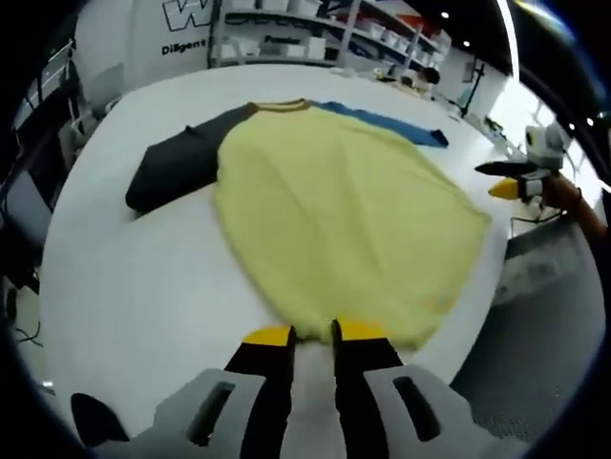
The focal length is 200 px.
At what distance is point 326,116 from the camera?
1.112ft

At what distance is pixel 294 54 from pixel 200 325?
258.5 cm

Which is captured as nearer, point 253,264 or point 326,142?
point 253,264

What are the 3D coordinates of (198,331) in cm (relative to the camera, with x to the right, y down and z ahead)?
(-7.4, 6.8, 10.8)

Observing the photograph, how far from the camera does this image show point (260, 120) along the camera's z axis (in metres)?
0.28

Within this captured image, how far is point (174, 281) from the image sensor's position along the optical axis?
0.12 m

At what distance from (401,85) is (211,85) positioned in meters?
1.20

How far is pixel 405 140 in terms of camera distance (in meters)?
0.32

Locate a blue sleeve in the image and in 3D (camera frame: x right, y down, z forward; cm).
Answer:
[391,122], at (19.9, -25.6, 41.4)

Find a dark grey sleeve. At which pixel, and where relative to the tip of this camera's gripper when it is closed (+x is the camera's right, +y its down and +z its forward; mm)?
(172,172), offset (-137, -108, 43)

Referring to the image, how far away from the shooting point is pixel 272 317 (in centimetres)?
12.5

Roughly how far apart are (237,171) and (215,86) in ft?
1.52

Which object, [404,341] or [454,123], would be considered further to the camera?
[454,123]

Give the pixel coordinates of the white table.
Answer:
(124, 277)

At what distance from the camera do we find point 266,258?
14.7cm

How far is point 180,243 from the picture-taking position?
144 millimetres

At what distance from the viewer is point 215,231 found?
157 mm

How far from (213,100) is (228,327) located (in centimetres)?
44.3

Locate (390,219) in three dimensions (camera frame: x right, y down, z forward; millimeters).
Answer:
(85, -10, 201)
